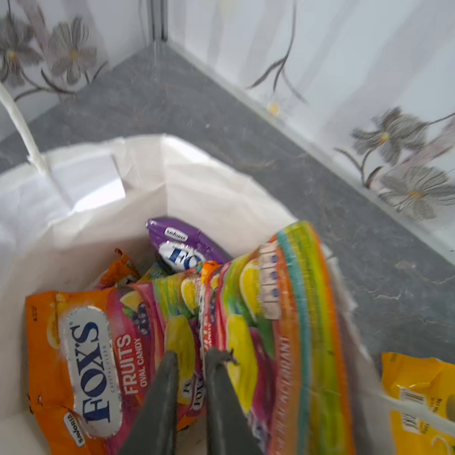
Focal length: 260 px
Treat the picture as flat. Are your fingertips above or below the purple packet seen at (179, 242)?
below
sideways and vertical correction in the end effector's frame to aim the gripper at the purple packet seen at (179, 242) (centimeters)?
0.8 cm to the left, then 4.5 cm down
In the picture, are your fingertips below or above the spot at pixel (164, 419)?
above
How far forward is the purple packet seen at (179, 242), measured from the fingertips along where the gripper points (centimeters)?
15.4 cm
